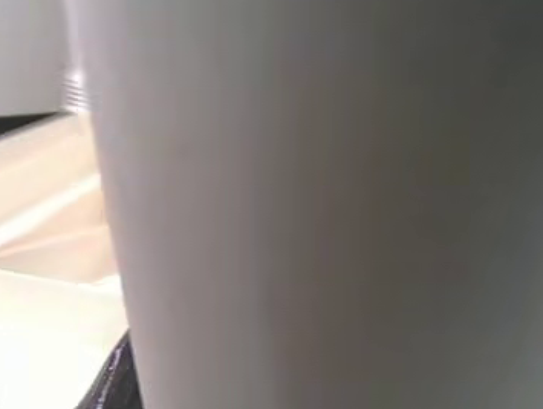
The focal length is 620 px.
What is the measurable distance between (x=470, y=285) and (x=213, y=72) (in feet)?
0.087

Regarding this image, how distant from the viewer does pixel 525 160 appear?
46 mm

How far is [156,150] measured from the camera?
0.051m

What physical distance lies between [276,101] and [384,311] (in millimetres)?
19

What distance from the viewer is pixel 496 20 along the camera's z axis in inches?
1.68

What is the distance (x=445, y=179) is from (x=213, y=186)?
0.059 ft

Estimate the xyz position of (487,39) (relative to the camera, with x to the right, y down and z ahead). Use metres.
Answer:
(0.015, -0.011, 0.043)

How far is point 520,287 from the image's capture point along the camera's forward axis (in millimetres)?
50

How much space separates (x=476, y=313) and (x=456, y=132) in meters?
0.016

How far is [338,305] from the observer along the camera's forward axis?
5.1 cm

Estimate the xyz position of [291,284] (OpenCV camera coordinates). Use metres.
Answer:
(0.002, 0.007, 0.051)

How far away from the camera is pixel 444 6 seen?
0.043 m

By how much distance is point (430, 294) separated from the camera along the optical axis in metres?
0.050

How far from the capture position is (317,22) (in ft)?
0.146

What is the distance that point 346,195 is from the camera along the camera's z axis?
0.048 metres

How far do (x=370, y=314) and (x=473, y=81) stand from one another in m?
0.020

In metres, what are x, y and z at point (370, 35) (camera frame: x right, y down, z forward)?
(0.007, -0.012, 0.044)
